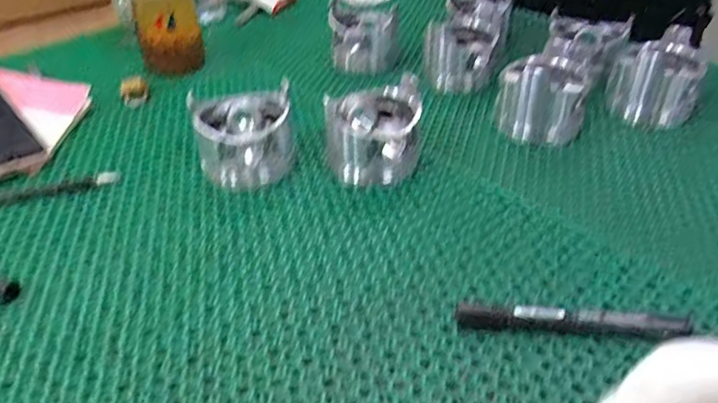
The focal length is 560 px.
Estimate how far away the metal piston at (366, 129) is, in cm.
52.1
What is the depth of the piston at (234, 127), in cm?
51.3
